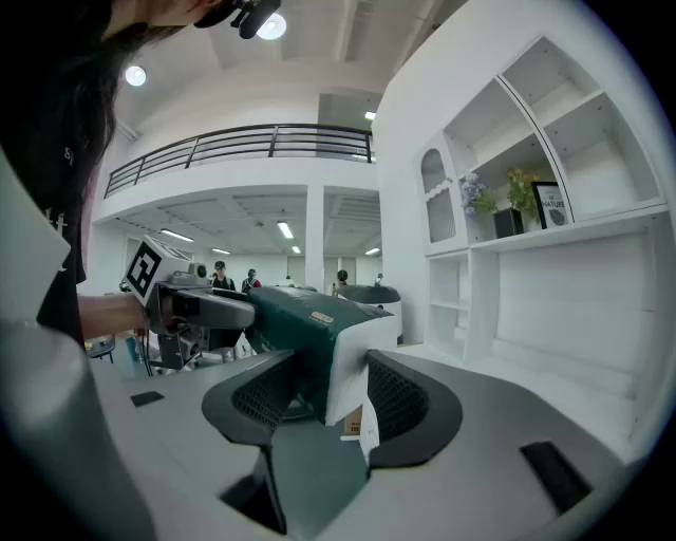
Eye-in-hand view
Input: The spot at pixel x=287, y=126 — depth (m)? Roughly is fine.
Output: 2.1 m.
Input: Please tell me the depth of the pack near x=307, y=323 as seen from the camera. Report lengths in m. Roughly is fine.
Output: 0.1 m.
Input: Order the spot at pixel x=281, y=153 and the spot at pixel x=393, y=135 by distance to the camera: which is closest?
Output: The spot at pixel x=393, y=135.
